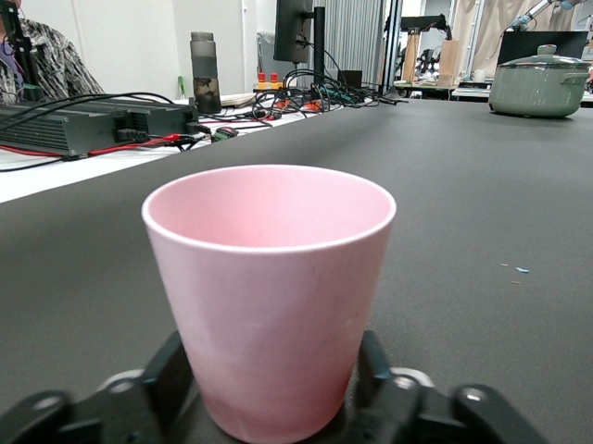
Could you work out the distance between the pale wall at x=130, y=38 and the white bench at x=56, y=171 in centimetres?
236 cm
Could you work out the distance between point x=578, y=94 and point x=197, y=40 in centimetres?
107 cm
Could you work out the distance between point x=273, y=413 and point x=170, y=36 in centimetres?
308 cm
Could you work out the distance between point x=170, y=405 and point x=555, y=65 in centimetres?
123 cm
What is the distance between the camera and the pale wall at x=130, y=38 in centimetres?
234 cm
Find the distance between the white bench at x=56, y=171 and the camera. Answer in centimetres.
46 cm
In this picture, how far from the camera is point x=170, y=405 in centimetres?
13 cm
